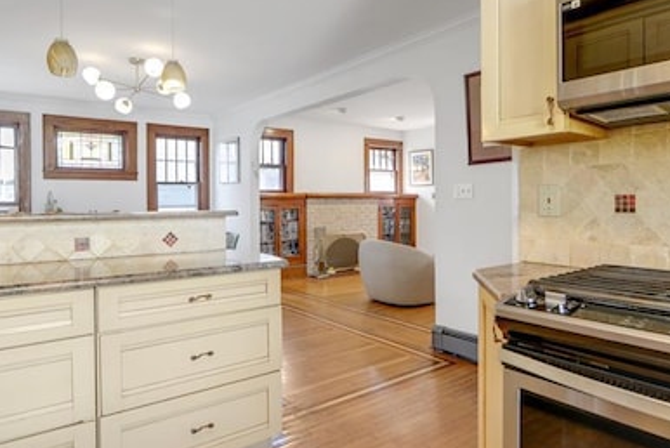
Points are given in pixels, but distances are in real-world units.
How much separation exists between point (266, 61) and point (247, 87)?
3.71ft

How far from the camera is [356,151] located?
8577 mm

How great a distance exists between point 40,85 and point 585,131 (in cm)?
584

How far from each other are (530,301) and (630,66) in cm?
72

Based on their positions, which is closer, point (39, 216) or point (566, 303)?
point (566, 303)

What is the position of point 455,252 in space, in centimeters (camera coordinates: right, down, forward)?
(91, 21, 364)

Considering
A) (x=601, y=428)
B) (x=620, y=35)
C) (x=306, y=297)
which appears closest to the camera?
(x=601, y=428)

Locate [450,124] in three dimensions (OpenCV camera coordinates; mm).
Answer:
(875, -769, 3622)

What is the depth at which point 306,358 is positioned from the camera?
11.6 feet

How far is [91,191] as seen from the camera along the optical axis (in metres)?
6.33

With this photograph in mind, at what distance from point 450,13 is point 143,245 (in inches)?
103

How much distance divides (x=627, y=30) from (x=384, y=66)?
3.10 meters

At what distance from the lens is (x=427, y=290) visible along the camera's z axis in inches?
202

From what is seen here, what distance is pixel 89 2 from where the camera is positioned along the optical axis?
311 cm

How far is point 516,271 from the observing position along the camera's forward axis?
179 cm

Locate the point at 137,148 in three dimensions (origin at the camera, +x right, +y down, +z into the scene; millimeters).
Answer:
(-2852, -1100, 6697)

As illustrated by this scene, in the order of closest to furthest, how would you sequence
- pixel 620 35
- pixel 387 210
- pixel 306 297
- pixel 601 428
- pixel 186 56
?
1. pixel 601 428
2. pixel 620 35
3. pixel 186 56
4. pixel 306 297
5. pixel 387 210

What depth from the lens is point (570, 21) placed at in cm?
147

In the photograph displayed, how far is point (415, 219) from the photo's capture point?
8935 millimetres

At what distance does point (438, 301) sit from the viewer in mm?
3732

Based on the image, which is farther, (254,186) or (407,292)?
(254,186)

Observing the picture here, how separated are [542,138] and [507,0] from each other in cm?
51
